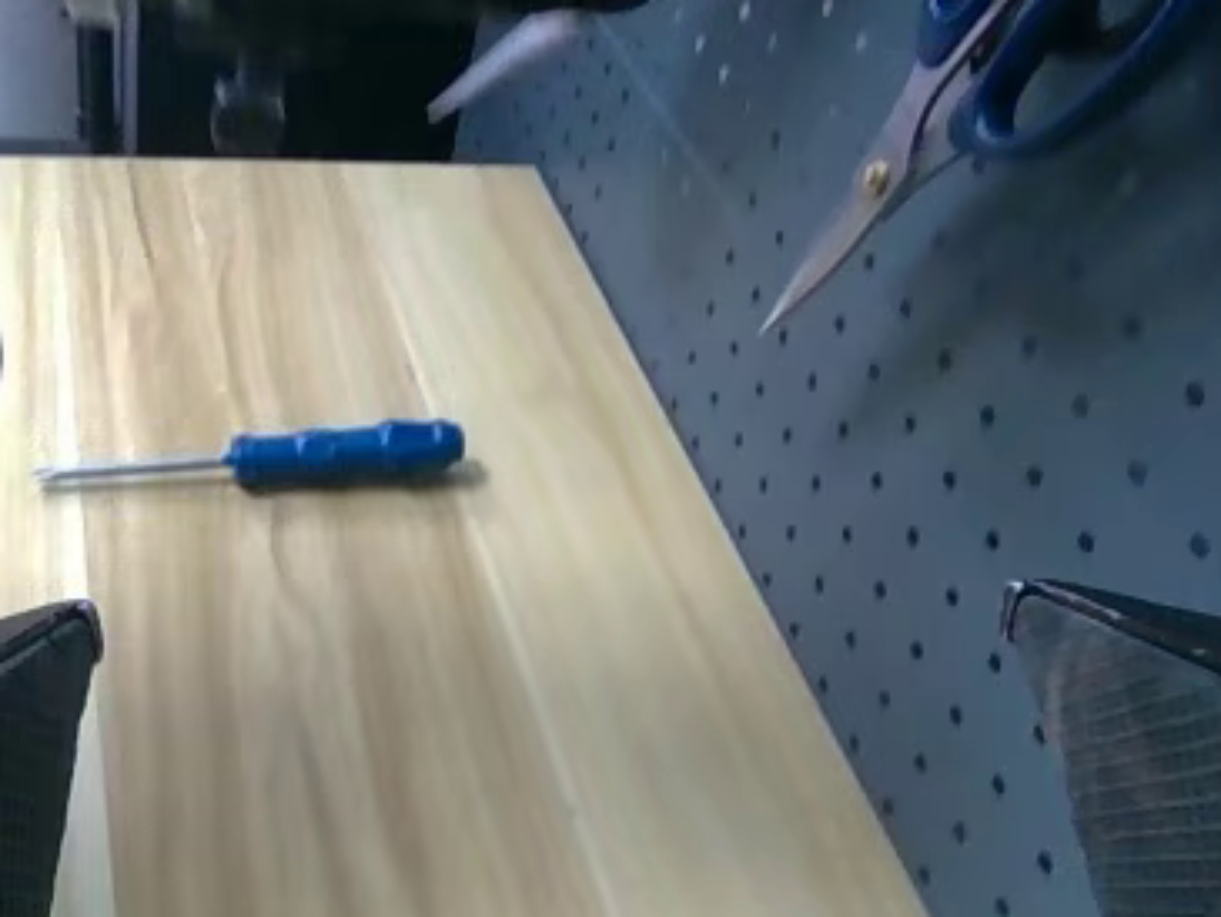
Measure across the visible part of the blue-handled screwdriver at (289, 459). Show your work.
True size ≈ 14.8 cm
Edge pixels: (38, 477), (462, 448)
Apparent size = √((462 - 38)² + (477 - 448)²) = 425 px
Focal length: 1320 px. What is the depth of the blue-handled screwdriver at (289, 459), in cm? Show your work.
Distance from the camera = focal length · true size / apparent size = 1320 · 14.8 / 425 = 46.0 cm
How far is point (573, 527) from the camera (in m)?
0.474
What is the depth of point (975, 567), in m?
0.353
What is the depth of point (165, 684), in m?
0.398
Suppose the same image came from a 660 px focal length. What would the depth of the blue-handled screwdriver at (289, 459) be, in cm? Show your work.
Distance from the camera = focal length · true size / apparent size = 660 · 14.8 / 425 = 23.0 cm
